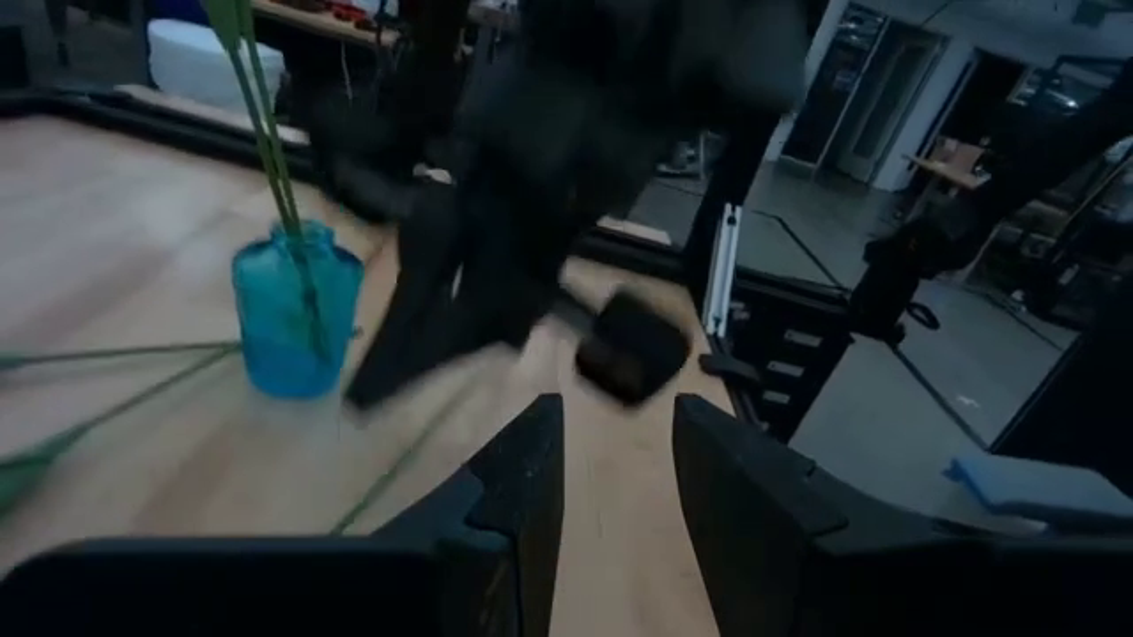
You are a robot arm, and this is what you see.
the blue vase len: 3.8 inches.
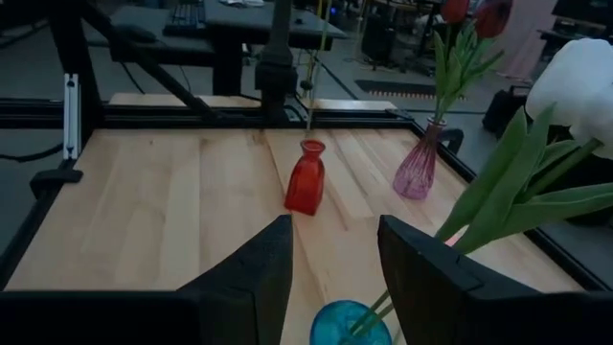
the red vase near (305, 190) len: 4.5 inches.
